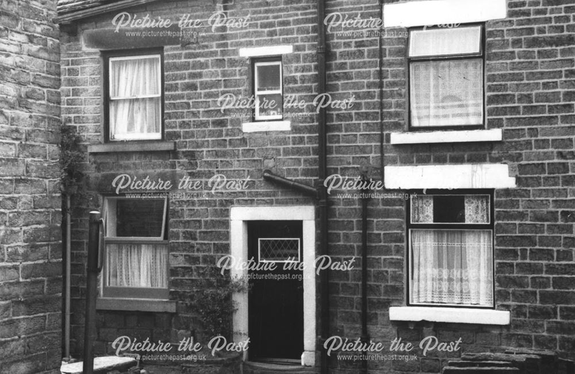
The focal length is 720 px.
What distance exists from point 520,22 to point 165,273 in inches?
266

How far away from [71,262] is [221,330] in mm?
3052

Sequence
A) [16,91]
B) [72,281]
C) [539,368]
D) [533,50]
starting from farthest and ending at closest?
[72,281] > [533,50] > [539,368] > [16,91]

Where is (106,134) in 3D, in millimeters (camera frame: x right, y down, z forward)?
(-3093, -905, 12312)

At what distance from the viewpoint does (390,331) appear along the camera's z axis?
418 inches

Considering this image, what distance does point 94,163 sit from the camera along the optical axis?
482 inches

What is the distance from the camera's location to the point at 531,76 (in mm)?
10094

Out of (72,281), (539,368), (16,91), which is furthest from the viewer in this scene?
(72,281)

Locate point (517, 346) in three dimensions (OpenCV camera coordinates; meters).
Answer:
(3.21, 2.23, 10.04)

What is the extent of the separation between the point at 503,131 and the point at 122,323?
22.4 ft

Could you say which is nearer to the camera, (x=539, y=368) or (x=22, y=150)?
(x=22, y=150)

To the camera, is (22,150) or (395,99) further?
(395,99)

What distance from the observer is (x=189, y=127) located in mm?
11758

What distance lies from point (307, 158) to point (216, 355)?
10.8 feet

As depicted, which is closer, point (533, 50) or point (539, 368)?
point (539, 368)

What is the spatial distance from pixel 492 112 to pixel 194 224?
4.95m

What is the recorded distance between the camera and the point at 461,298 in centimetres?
1048

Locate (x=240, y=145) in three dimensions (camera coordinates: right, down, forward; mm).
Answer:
(-757, -670, 11484)

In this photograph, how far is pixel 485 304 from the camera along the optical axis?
1036 centimetres

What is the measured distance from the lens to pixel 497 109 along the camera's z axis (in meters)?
10.2

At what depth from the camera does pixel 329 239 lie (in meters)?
11.0

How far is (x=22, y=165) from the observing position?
19.2ft

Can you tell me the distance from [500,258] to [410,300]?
57.2 inches
